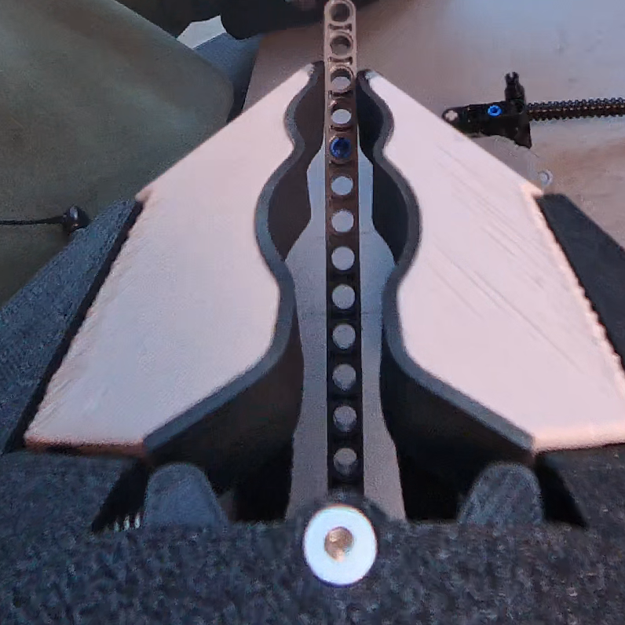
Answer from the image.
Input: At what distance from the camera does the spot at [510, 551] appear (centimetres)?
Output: Close to 5.8 cm.
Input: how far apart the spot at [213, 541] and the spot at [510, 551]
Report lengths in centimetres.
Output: Estimated: 2.4 cm.
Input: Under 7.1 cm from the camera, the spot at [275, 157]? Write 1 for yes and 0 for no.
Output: 0
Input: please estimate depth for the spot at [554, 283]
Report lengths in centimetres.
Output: I'd say 8.2 cm.
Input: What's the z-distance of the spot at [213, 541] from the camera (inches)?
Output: Maybe 2.3 in.
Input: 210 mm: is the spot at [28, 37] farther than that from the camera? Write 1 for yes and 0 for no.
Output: 1
